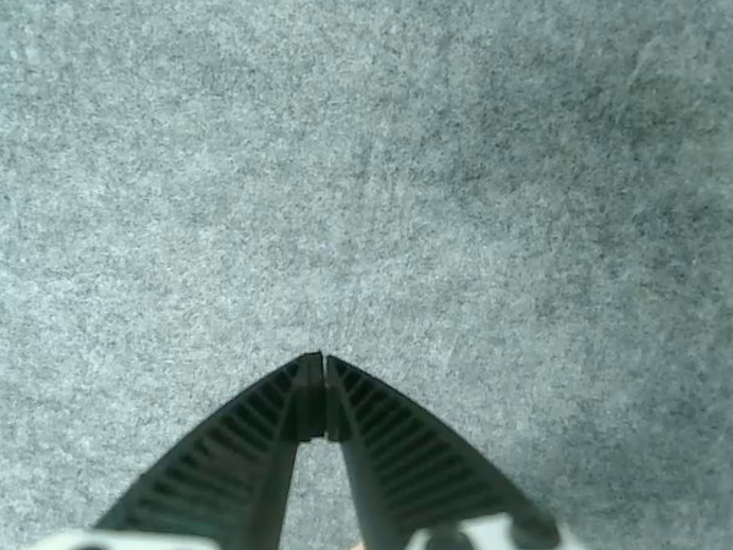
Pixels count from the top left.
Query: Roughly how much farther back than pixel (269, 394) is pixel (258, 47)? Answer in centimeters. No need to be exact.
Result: 9 cm
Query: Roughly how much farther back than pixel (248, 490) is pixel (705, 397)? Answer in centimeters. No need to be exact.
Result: 15 cm
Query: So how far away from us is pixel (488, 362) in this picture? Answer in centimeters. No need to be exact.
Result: 24 cm
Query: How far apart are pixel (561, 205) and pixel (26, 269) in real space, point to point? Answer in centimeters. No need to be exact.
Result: 23 cm
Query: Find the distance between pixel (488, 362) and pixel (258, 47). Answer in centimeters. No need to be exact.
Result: 16 cm
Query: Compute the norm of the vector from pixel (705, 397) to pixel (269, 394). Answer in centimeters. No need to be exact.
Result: 21 cm
